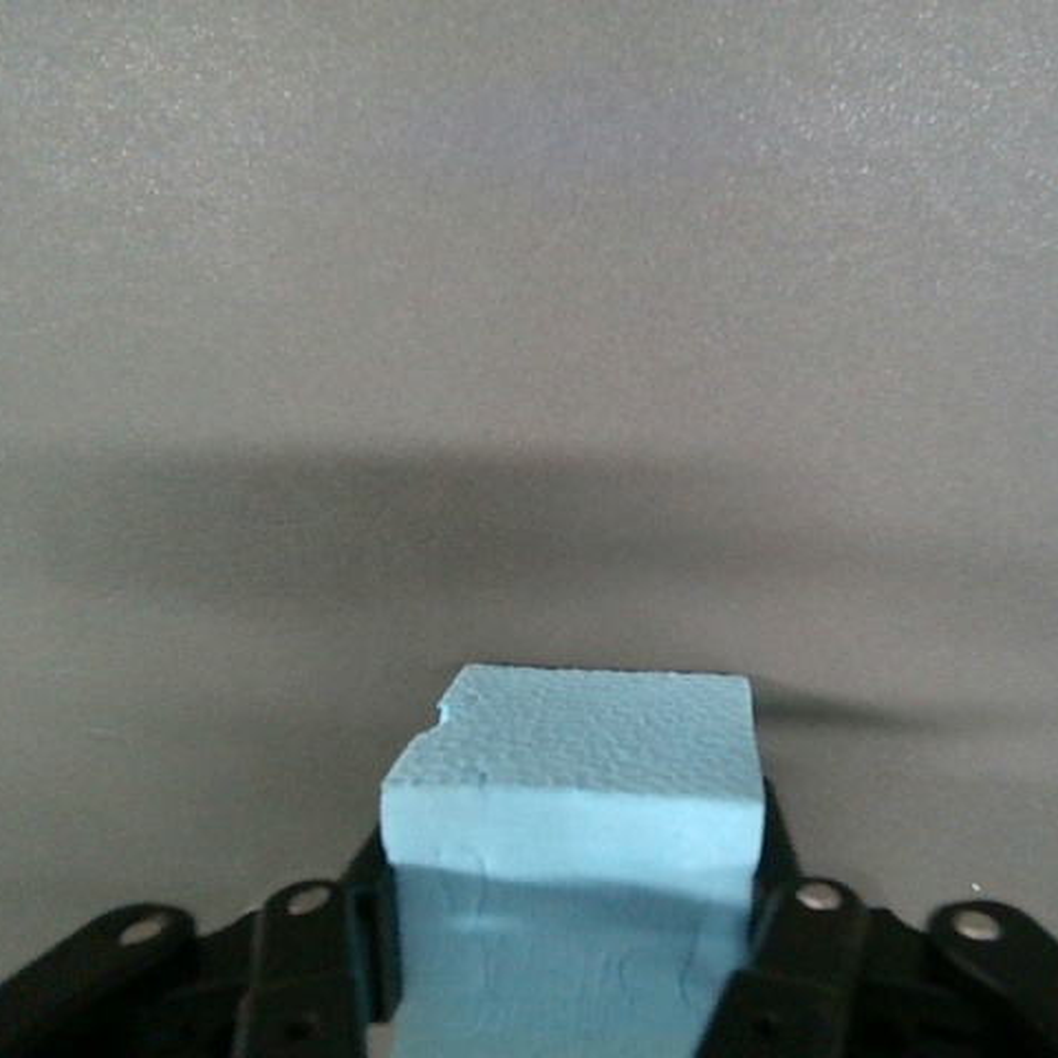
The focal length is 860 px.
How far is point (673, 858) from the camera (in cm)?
12.0
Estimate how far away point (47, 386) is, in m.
0.171
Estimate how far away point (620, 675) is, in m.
0.167
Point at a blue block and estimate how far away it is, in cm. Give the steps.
Position in the image: (571, 825)
Edges: (391, 861), (757, 861)
Size in the image = 757 − 391 = 366 px
Actual size ≈ 5.2 cm
Depth = focal length × actual size / size in the image = 860 × 5.2 / 366 = 12.2 cm
